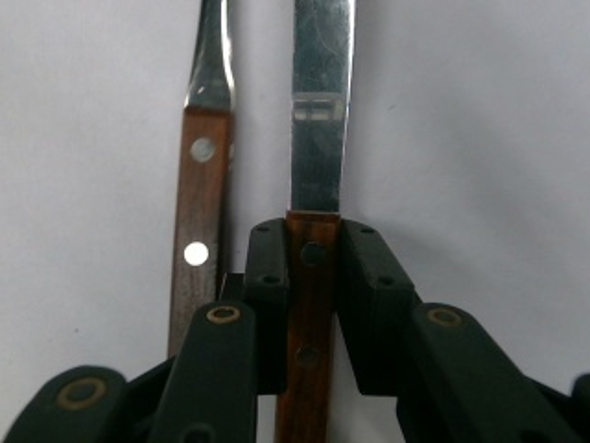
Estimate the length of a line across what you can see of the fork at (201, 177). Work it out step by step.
Actual size ≈ 1.2 cm
Edges: (179, 176), (227, 180)
Size in pixels = √((227 - 179)² + (180 - 176)²) = 48 px
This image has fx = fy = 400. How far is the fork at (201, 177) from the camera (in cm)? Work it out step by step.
Distance from the camera = focal length · actual size / size in pixels = 400 · 1.2 / 48 = 10.0 cm
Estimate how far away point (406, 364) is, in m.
0.067
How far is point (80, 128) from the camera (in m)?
0.111
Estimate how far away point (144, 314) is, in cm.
11.7
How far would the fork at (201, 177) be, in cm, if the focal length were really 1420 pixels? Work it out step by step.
Distance from the camera = focal length · actual size / size in pixels = 1420 · 1.2 / 48 = 35.5 cm
